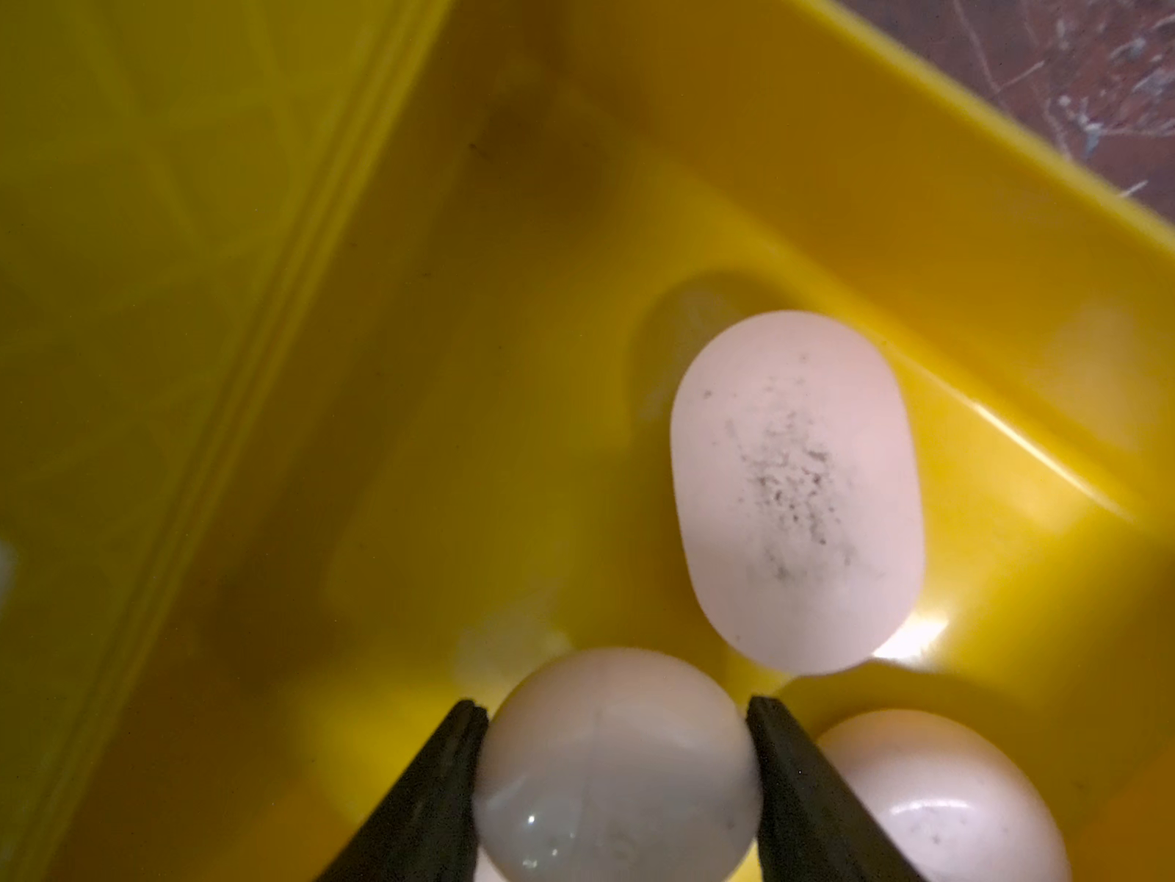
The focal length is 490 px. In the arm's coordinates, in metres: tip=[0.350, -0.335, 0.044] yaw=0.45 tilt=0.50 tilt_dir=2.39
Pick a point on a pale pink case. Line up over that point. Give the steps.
Pale pink case: at (617, 772)
Where the gripper would land: (616, 716)
Gap right in the image ~ 0.004 m
Gap up in the image ~ 0.005 m (as if seen from straight overhead; perspective puts the point's pixel below the landing spot)
Image right, in the arm's axes = (cos(yaw), sin(yaw)) = (cos(0.45), sin(0.45)) = (0.900, 0.435)
Image up, in the arm's axes = (-sin(yaw), cos(yaw)) = (-0.435, 0.900)
Move = gap right * image right + gap up * image up = 0.004 * (0.900, 0.435) + 0.005 * (-0.435, 0.900) = (0.001, 0.006) m
New position = tip + move = (0.350, -0.335) + (0.001, 0.006) = (0.351, -0.329) m
Length of the move = sqrt(0.001**2 + 0.006**2) = 0.006 m
Lined up before moving (within 0.02 m)? 0.006 < 0.02, so yes
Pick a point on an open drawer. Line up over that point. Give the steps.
Open drawer: at (902, 228)
Where the gripper would land: (616, 716)
Gap right in the image ~ 0.046 m
Gap up in the image ~ 0.080 m
Image right, in the arm's axes = (cos(yaw), sin(yaw)) = (cos(0.45), sin(0.45)) = (0.900, 0.435)
Image up, in the arm's axes = (-sin(yaw), cos(yaw)) = (-0.435, 0.900)
Move = gap right * image right + gap up * image up = 0.046 * (0.900, 0.435) + 0.080 * (-0.435, 0.900) = (0.007, 0.092) m
New position = tip + move = (0.350, -0.335) + (0.007, 0.092) = (0.357, -0.243) m
Length of the move = sqrt(0.007**2 + 0.092**2) = 0.092 m
Lined up before moving (within 0.02 m)? 0.092 >= 0.02, so no
